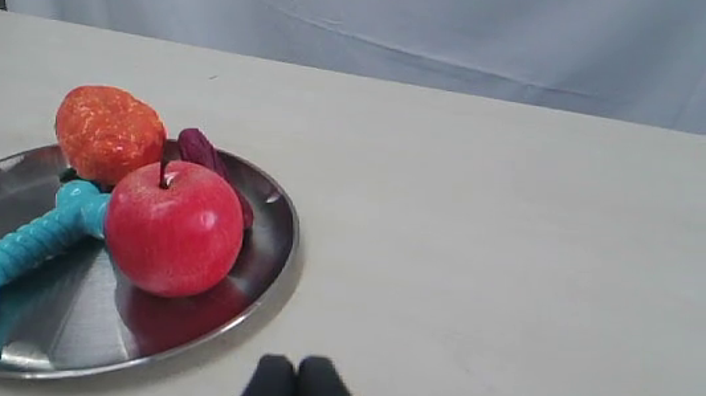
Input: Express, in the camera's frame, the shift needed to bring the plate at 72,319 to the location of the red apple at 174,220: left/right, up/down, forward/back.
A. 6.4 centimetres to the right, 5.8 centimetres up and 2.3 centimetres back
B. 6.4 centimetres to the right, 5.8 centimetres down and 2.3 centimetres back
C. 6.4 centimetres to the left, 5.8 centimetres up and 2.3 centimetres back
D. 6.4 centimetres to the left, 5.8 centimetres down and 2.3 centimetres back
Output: A
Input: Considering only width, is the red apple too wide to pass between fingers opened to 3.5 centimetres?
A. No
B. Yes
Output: B
